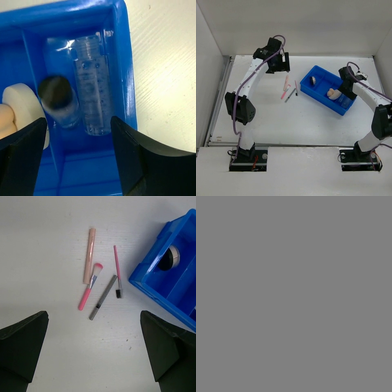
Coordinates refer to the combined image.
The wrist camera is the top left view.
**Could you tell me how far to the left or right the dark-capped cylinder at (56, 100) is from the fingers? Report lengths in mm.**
21 mm left

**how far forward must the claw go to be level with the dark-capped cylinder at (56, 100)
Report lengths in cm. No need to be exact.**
2 cm

